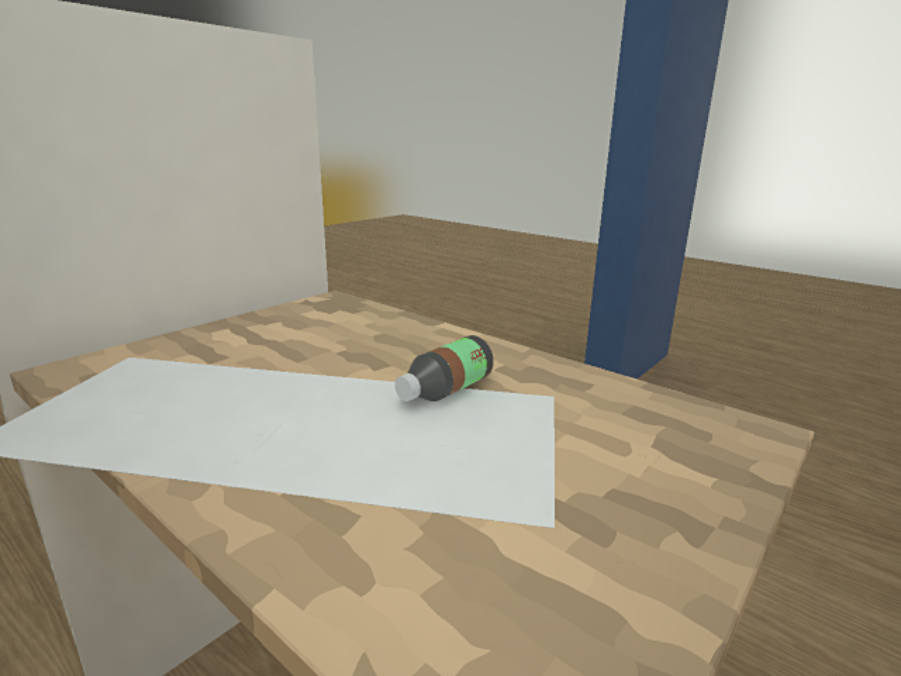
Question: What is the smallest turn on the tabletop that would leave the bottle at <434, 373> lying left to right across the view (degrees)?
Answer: roughly 48°

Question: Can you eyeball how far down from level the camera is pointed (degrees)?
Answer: roughly 21°

